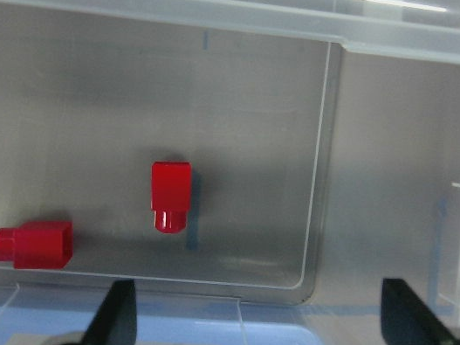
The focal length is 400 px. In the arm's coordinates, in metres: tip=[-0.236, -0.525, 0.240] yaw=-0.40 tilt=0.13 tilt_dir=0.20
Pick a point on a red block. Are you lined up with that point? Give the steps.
Red block: at (39, 244)
Where the gripper would land: (216, 192)
Gap right in the image ≈ -0.151 m
Gap up in the image ≈ -0.034 m
Image right, in the arm's axes = (cos(yaw), sin(yaw)) = (cos(-0.40), sin(-0.40)) = (0.921, -0.389)
Image up, in the arm's axes = (-sin(yaw), cos(yaw)) = (0.389, 0.921)
Move = gap right × image right + gap up × image up = -0.151 × (0.921, -0.389) + (-0.034) × (0.389, 0.921) = (-0.152, 0.027) m
Goal = tip + move = (-0.236, -0.525) + (-0.152, 0.027) = (-0.388, -0.498) m
Distance to move = √((-0.152)² + 0.027²) = 0.154 m
Lined up (within 0.02 m)? 0.154 ≥ 0.02, so no
